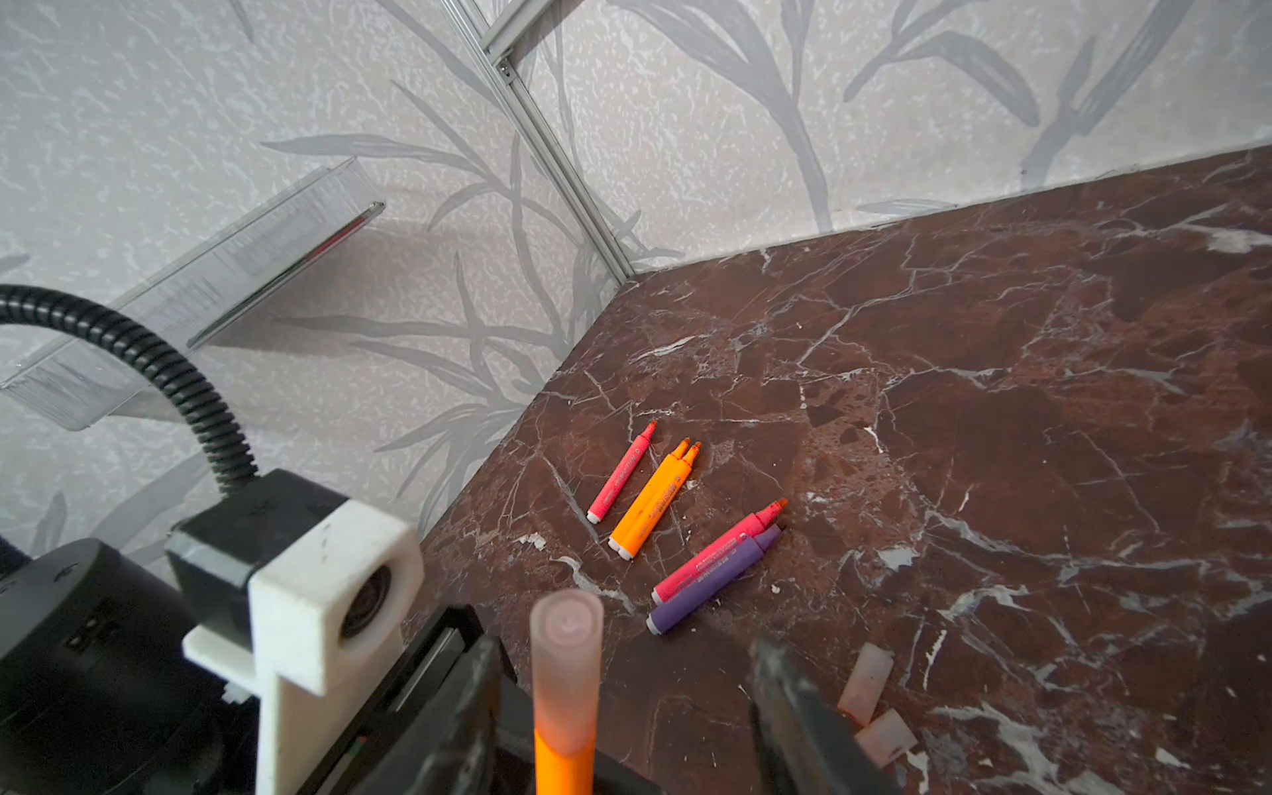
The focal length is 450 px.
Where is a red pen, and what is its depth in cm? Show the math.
Position in the image: (623, 472)
Edges: (590, 522), (655, 422)
Size in the image = √((655 − 590)² + (522 − 422)²) = 119 px
Physical size ≈ 12.2 cm
Depth = focal length × physical size / size in the image = 450 × 12.2 / 119 = 46.1 cm
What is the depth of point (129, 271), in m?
0.47
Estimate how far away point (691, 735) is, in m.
0.28
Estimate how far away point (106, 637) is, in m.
0.14
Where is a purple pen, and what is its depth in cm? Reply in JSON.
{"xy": [711, 582], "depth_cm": 32.4}
